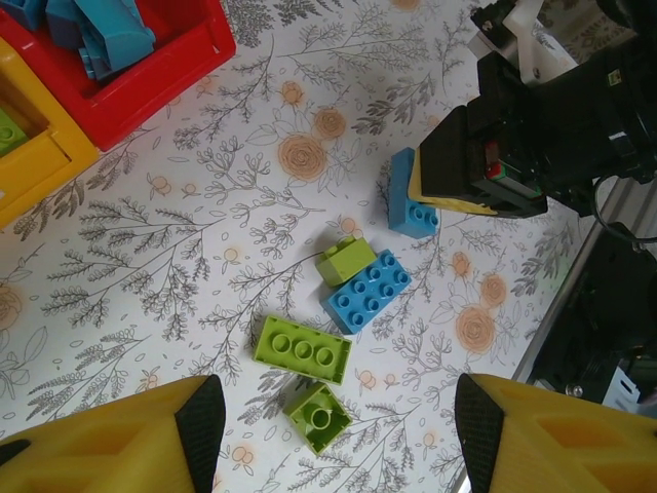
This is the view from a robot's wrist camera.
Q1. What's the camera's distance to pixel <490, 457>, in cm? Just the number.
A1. 7.5

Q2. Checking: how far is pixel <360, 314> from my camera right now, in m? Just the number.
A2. 0.281

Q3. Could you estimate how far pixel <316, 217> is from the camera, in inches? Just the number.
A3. 12.2

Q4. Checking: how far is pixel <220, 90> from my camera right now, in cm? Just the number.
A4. 30.6

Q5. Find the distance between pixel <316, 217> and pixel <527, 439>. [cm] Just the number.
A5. 25.8

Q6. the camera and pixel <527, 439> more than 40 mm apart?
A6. Yes.

